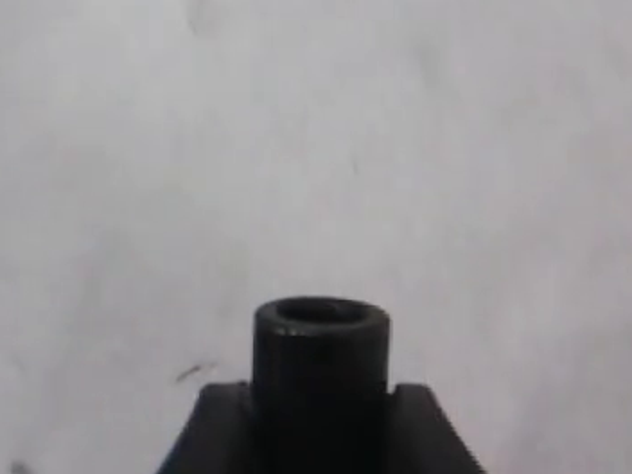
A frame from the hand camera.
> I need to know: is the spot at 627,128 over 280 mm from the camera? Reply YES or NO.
NO.
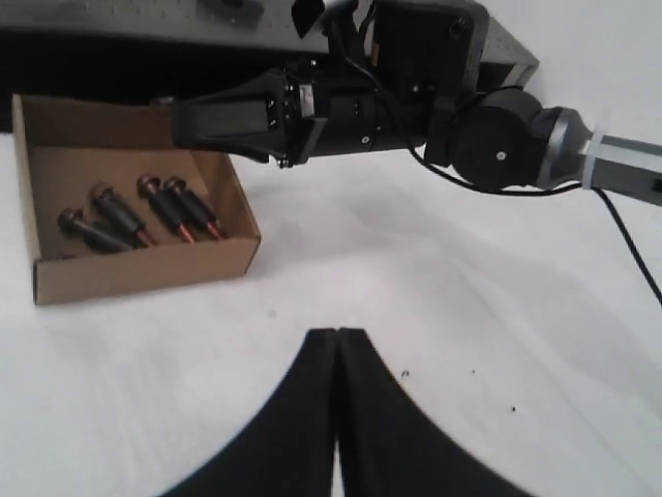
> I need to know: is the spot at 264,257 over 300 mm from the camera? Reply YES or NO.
YES.
